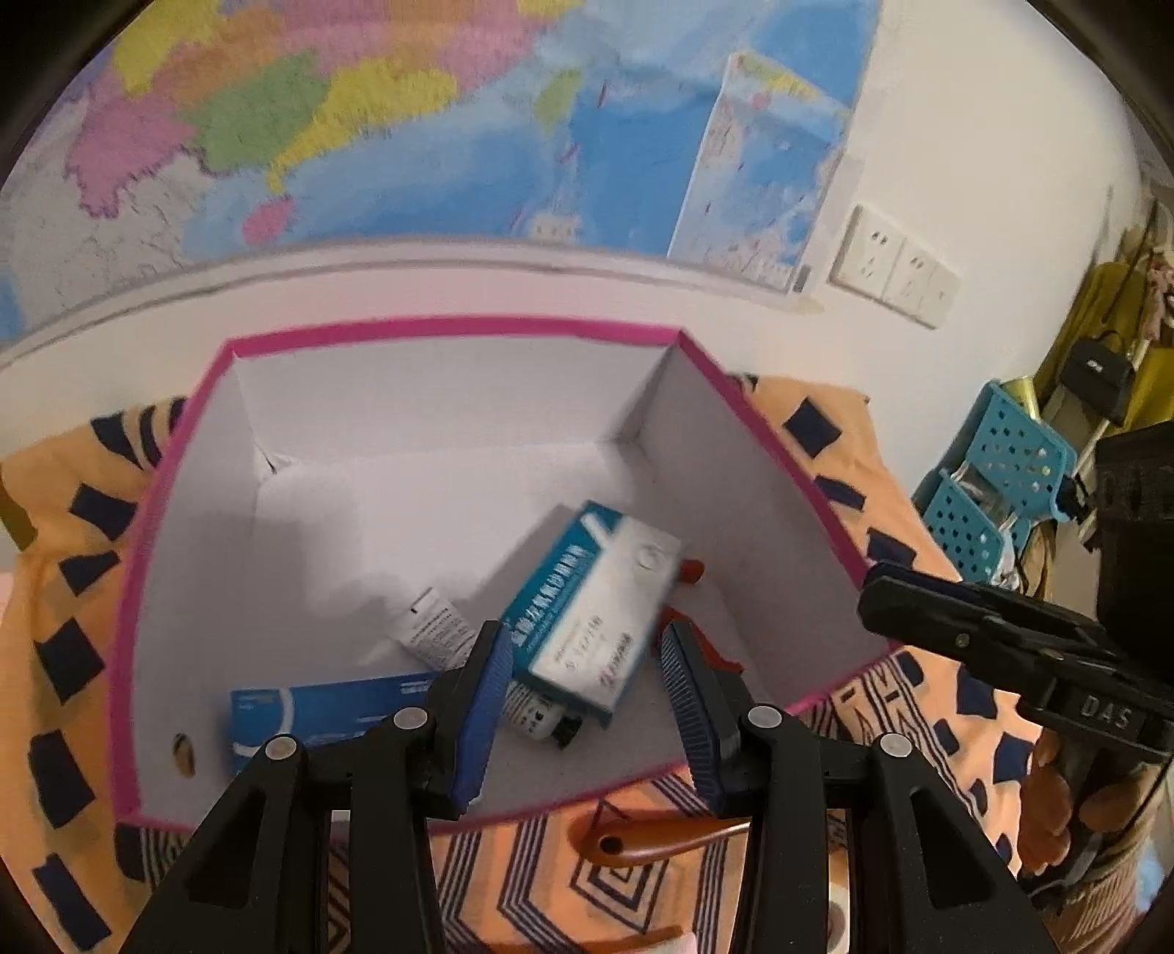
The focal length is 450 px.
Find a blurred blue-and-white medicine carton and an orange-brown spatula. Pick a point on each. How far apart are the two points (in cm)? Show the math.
Blurred blue-and-white medicine carton: at (594, 624), depth ≈ 20.8 cm
Orange-brown spatula: at (660, 839), depth ≈ 16.4 cm
Gap in the image plane ≈ 9.9 cm
Depth gap = 20.8 - 16.4 = 4.4 cm
Straight-line distance = √(gap in the image plane² + depth gap²) = √(9.9² + 4.4²) = 10.8 cm
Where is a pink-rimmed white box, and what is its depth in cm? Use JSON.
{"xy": [447, 326], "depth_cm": 23.3}
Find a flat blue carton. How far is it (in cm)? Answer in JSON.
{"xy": [322, 708], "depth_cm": 15.4}
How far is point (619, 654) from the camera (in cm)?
19.9
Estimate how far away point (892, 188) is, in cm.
26.8
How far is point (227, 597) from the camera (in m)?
0.176
